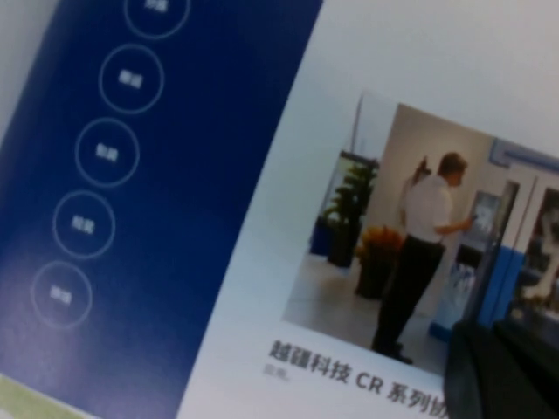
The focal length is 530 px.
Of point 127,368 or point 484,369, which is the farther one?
point 127,368

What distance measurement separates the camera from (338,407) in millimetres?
129

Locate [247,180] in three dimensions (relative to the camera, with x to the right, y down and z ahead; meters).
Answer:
(-0.007, -0.010, 0.129)

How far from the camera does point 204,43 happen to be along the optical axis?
12.9 cm

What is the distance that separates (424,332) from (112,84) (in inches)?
3.84

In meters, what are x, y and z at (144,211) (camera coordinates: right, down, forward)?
(-0.033, -0.002, 0.131)

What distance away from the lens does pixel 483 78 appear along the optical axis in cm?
12.5

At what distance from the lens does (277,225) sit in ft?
0.423

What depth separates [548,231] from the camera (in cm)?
12.7

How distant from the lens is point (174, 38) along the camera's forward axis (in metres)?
0.130

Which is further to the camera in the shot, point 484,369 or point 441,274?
point 441,274

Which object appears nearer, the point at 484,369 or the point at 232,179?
the point at 484,369

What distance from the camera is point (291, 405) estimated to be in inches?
5.10

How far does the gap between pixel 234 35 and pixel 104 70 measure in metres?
0.034

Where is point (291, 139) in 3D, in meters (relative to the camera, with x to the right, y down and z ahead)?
(0.003, -0.020, 0.128)

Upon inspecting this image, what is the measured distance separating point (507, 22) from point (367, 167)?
1.81 inches

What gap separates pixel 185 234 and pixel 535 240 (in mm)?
84

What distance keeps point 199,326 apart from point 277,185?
0.131ft

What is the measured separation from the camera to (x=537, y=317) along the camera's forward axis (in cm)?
12.7

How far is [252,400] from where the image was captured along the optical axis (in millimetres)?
130

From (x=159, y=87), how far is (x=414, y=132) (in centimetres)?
6.3
